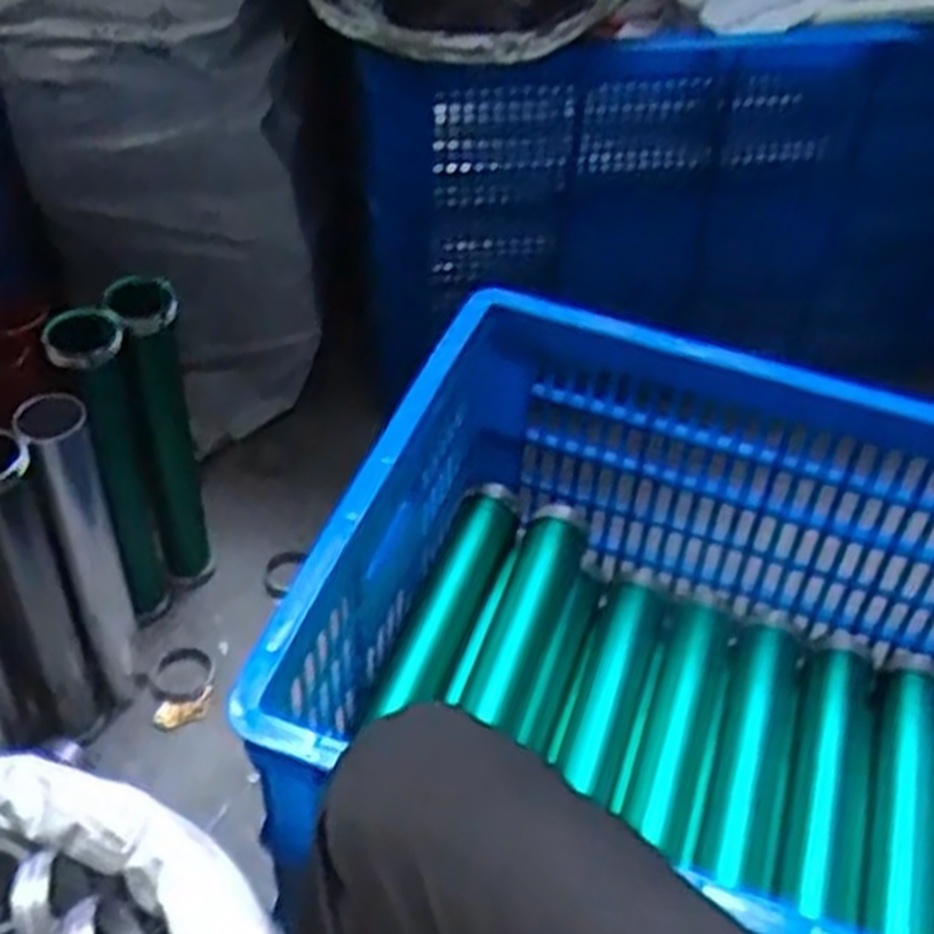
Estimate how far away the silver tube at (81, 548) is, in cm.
94.3
